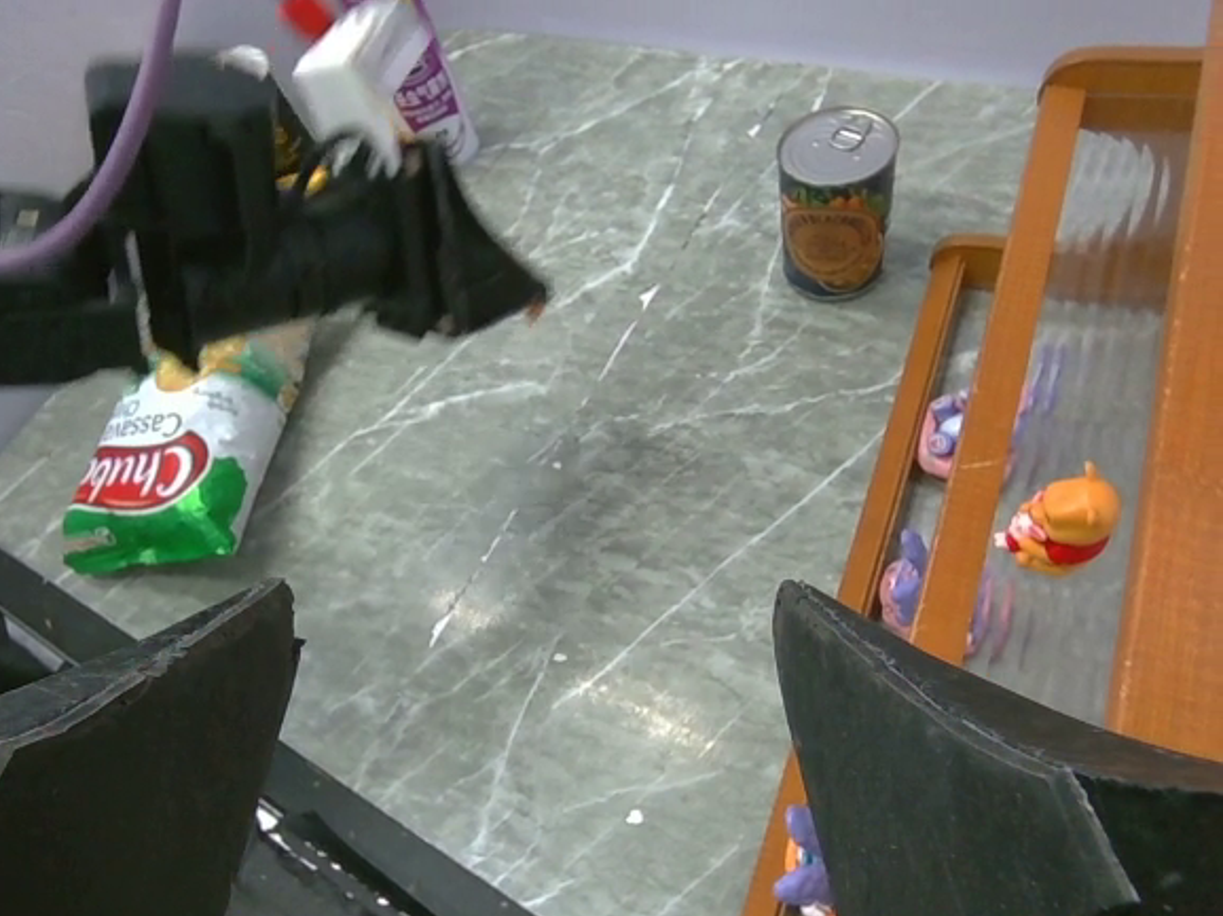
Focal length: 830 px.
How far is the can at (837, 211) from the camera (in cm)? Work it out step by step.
Real size ≈ 12.5 cm
Edge pixels: (837, 108), (837, 299)
Size in the image = 299 - 108 = 191 px
Depth = focal length · real size / size in the image = 830 · 12.5 / 191 = 54.3 cm
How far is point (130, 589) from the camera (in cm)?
64.6
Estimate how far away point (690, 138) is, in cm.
72.8
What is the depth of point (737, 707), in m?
0.482
